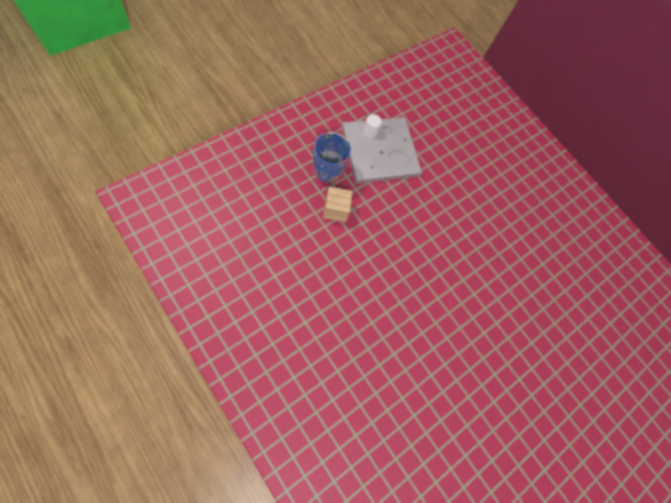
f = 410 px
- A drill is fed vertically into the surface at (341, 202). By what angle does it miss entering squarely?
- 1°.
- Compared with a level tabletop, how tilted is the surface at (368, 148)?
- 0°.
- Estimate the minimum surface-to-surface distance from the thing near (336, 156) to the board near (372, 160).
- 2.0 centimetres.
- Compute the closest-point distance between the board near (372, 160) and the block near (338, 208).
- 3.4 centimetres.
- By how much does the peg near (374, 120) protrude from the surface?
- 2.7 centimetres.
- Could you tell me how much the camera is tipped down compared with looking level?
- 69°.
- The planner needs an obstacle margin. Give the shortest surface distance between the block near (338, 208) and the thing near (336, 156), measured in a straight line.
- 1.8 centimetres.
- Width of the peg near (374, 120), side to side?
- 2.3 centimetres.
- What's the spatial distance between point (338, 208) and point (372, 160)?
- 11.7 centimetres.
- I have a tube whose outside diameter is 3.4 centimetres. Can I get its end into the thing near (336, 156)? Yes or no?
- Yes.
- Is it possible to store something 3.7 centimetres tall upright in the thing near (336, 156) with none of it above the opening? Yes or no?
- Yes.
